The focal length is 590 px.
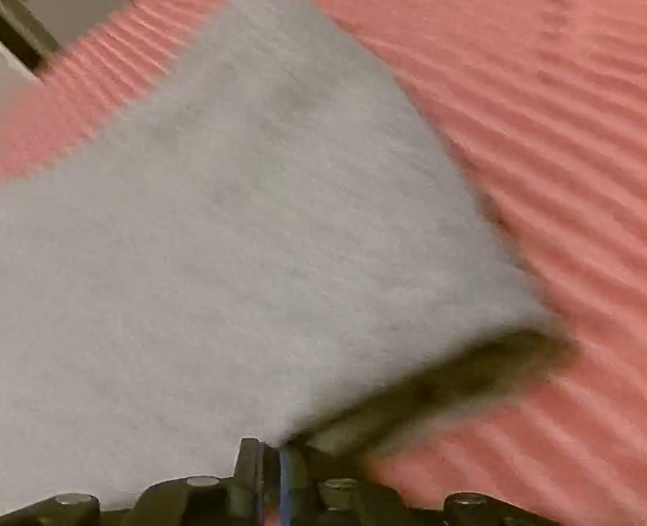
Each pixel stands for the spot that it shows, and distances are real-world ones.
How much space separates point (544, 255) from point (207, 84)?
7.24 inches

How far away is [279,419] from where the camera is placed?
0.152m

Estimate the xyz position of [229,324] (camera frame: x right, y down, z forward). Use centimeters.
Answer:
(-2.9, 1.9, 18.1)

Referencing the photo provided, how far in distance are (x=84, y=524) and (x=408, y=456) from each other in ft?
0.344

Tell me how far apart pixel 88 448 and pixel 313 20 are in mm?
212

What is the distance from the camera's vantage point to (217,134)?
252 millimetres

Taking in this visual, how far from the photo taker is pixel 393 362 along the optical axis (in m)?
0.148

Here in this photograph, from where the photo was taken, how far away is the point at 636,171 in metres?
0.185

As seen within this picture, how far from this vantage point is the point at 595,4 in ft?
0.792

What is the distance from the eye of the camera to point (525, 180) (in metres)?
0.207

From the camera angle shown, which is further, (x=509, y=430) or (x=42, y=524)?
(x=509, y=430)

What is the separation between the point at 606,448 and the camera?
0.140 metres

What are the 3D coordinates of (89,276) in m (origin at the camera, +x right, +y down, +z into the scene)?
(-0.098, 0.004, 0.234)

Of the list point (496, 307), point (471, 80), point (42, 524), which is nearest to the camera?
point (42, 524)

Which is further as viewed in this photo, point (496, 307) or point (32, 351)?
point (32, 351)

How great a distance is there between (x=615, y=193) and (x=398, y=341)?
10.0 centimetres

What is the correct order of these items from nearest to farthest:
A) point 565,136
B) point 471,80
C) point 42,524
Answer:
1. point 42,524
2. point 565,136
3. point 471,80

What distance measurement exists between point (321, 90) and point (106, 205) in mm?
113

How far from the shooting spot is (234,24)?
0.961 ft

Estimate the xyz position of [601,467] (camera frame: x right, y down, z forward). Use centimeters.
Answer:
(7.5, 5.2, 13.7)

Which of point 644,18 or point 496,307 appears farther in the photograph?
point 644,18

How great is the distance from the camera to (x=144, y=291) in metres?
0.210

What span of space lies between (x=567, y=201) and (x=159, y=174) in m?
0.170
